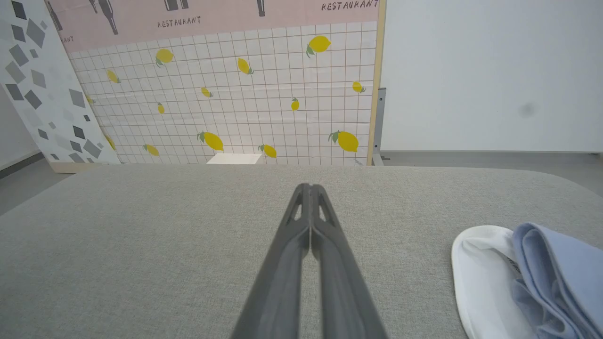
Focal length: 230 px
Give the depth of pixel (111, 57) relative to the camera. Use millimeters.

868 millimeters

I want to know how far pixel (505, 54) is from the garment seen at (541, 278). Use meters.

0.949 meters

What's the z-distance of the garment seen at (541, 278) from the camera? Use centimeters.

18.7 centimeters

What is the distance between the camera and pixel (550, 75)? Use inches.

31.5 inches

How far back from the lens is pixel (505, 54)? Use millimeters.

797 millimeters

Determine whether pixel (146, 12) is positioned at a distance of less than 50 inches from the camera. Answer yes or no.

yes

